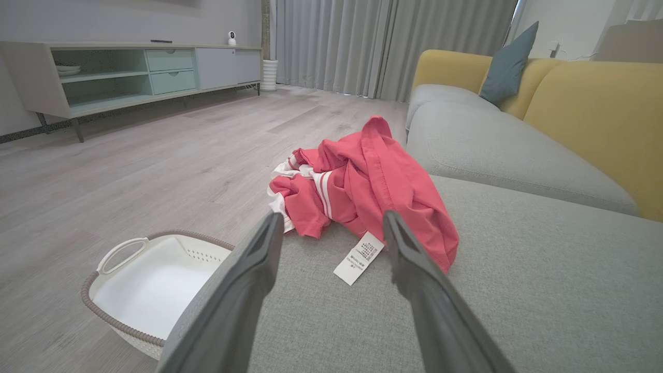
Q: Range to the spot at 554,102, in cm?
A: The camera is 117.7 centimeters from the spot at 554,102.
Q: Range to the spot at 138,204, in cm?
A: I'd estimate 93.4 centimeters.
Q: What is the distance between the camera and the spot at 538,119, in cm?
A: Looks like 128.6 centimeters.
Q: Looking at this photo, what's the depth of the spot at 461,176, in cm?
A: 66.2 centimeters.
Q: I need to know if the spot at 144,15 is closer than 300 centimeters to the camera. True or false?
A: True
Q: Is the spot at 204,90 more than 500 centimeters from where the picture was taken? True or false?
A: False
